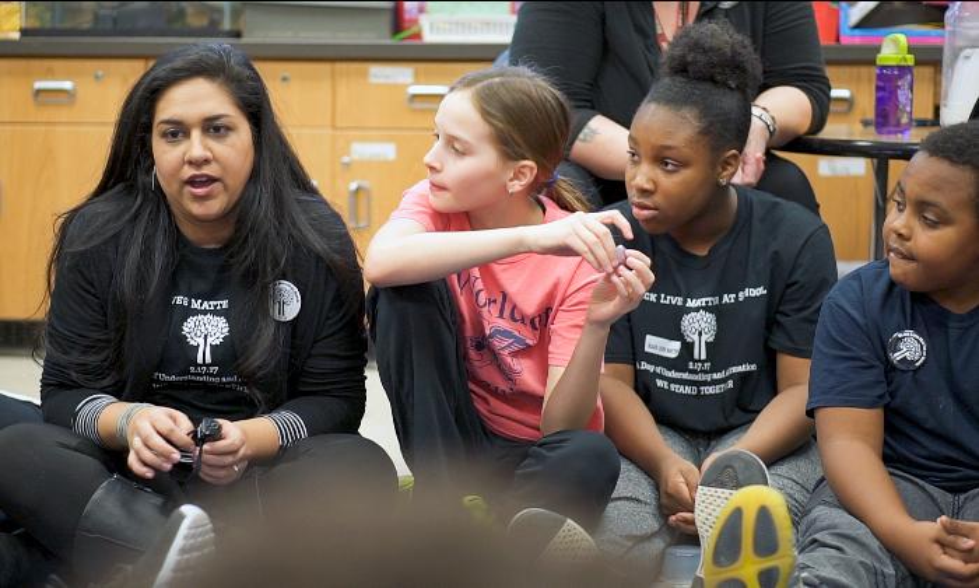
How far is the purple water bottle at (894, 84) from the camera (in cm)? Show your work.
Opposite edges: (896, 33), (892, 136)
Actual span ≈ 20.0 cm
Span in the image = √((896 − 892)² + (136 − 33)²) = 103 px
Focal length ≈ 1360 px
Depth = focal length × actual span ÷ span in the image = 1360 × 20.0 ÷ 103 = 264.1 cm
